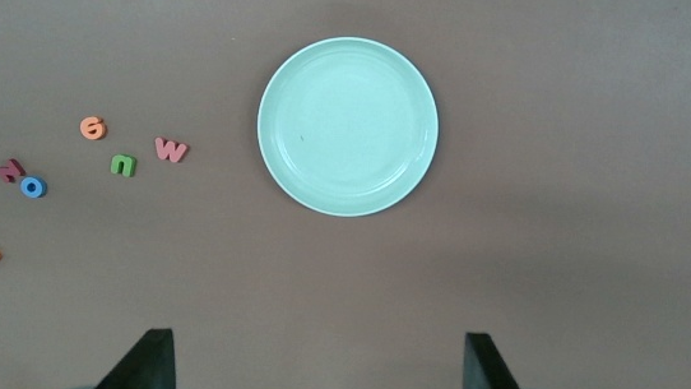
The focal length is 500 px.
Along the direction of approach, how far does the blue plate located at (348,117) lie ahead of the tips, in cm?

41.0

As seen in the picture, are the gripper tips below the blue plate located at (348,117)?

yes

